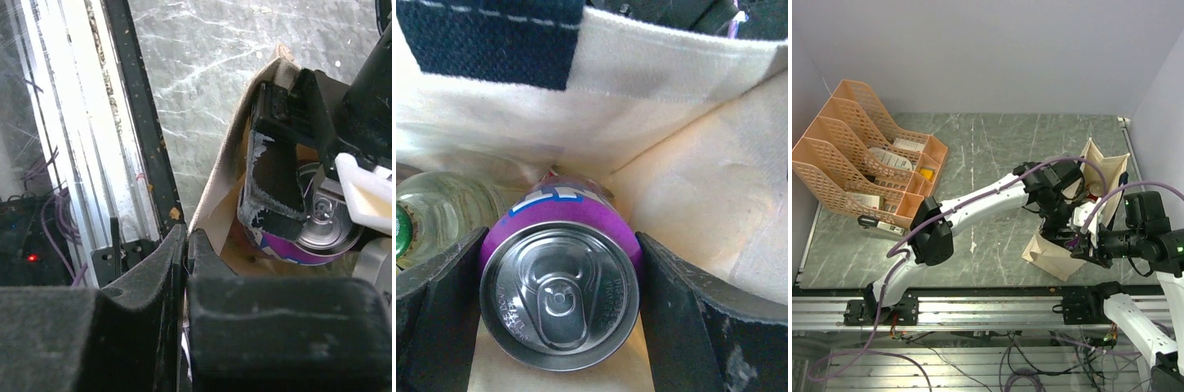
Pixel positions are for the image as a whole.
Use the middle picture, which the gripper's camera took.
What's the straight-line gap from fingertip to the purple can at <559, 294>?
0.046 metres.

